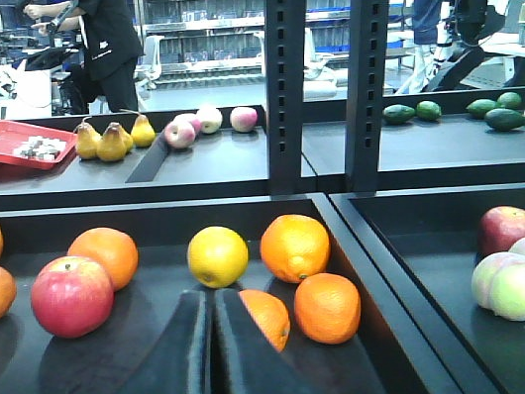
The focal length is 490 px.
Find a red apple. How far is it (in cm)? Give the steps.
Position in the image: (244, 117)
Edge pixels: (230, 119), (257, 119)
Size in pixels = 257 − 230 = 27 px
Physical size ≈ 7.8 cm
Depth = focal length × physical size ÷ size in pixels = 490 × 7.8 ÷ 27 = 141.6 cm
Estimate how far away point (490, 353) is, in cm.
52.3
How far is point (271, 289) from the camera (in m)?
0.667
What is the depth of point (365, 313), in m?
0.536
